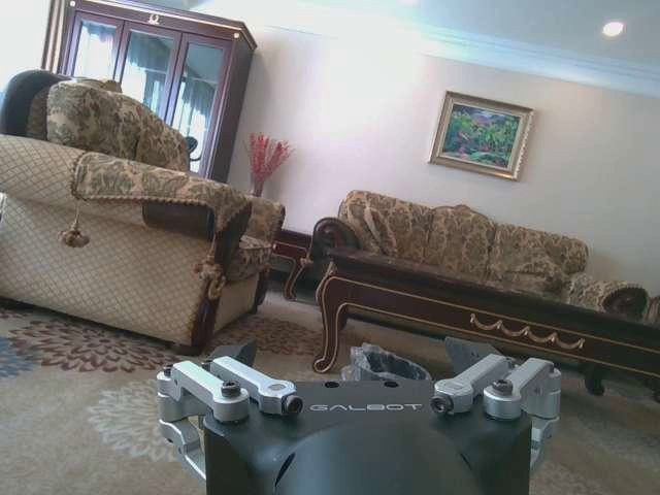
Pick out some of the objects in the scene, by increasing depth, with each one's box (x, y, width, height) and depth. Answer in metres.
- grey plastic bag: [341, 342, 91, 39]; 1.209 m
- floral patterned sofa: [0, 71, 285, 281]; 1.501 m
- dark wooden coffee table: [314, 249, 346, 146]; 1.640 m
- wooden side table: [273, 229, 38, 71]; 2.972 m
- round ceiling light: [602, 22, 22, 15]; 3.039 m
- floral patterned sofa: [314, 191, 335, 129]; 3.366 m
- wooden glass door cabinet: [58, 0, 198, 182]; 3.433 m
- framed landscape painting: [430, 92, 103, 88]; 3.602 m
- vase: [251, 175, 13, 22]; 3.629 m
- red flower bouquet: [250, 133, 43, 63]; 3.654 m

